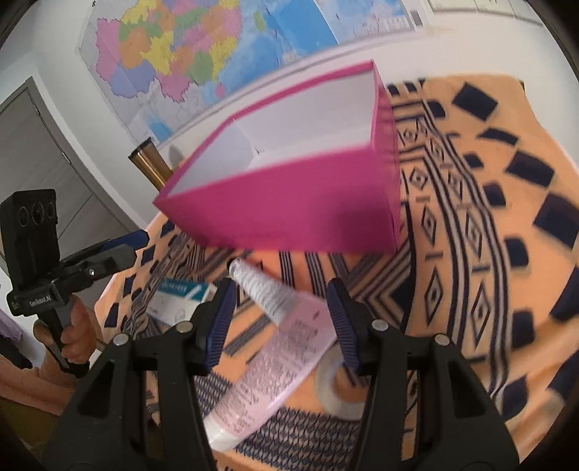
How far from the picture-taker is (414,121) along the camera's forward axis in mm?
270

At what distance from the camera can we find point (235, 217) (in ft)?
0.711

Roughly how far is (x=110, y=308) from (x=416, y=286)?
538 mm

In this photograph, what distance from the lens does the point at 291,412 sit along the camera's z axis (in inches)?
4.73

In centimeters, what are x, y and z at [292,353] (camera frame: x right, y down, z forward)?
(0.8, 8.7, 13.8)

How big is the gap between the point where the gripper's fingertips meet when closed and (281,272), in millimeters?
94

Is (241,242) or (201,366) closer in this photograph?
(201,366)

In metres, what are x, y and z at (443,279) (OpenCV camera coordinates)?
(0.121, 0.039, 0.131)

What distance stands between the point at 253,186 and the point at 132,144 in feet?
2.782

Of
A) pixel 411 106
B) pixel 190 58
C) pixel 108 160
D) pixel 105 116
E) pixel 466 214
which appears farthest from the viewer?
pixel 108 160

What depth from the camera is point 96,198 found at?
108.4 centimetres

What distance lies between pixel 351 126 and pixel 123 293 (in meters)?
0.548

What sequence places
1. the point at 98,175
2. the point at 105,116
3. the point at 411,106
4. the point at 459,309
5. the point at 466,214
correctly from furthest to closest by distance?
the point at 98,175
the point at 105,116
the point at 411,106
the point at 466,214
the point at 459,309

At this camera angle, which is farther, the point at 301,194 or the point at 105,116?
the point at 105,116

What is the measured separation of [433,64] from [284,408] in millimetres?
463

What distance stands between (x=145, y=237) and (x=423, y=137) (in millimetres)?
365

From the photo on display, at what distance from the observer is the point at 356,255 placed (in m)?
0.192

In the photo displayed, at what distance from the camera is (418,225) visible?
17.5 centimetres

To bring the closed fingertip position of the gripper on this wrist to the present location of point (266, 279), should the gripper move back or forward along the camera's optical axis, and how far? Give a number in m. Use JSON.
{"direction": "forward", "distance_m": 0.077}

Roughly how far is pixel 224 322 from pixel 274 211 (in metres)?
0.111

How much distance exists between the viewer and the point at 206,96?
1.444 feet

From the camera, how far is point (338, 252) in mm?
204

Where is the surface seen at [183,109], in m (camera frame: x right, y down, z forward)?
(-0.261, -0.315, 0.493)

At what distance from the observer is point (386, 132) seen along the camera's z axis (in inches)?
6.23

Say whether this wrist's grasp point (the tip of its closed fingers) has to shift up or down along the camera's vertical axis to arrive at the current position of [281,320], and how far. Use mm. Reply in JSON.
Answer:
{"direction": "down", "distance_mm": 39}

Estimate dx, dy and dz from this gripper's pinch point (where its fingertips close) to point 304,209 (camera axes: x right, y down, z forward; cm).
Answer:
(1.7, -5.0, 4.0)

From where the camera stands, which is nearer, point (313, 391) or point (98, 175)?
point (313, 391)
